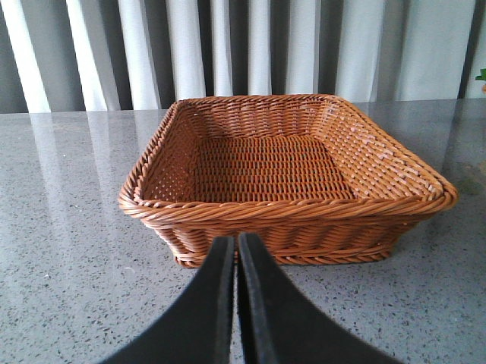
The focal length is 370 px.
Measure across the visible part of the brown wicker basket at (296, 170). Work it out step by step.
Physical size ≈ 24.3 cm
Edge pixels: (125, 183), (441, 176)
Size in the image = √((441 - 125)² + (183 - 176)²) = 316 px
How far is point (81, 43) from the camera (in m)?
0.687
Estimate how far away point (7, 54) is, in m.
0.712
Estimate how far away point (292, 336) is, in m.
0.064
